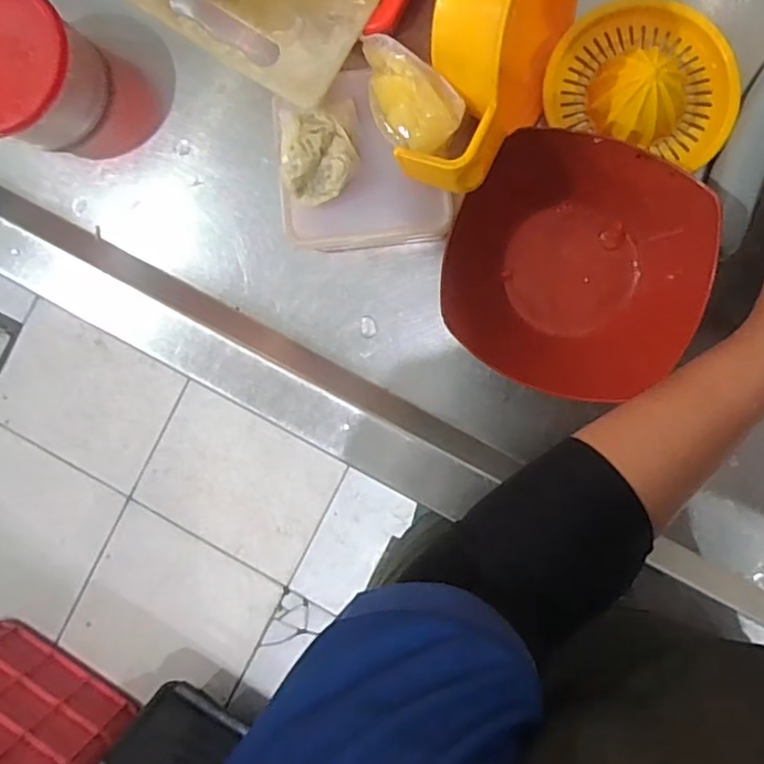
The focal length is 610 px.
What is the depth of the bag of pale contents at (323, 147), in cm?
40.5
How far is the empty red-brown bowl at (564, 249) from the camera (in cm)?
43.2
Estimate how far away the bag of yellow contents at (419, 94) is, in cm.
39.5
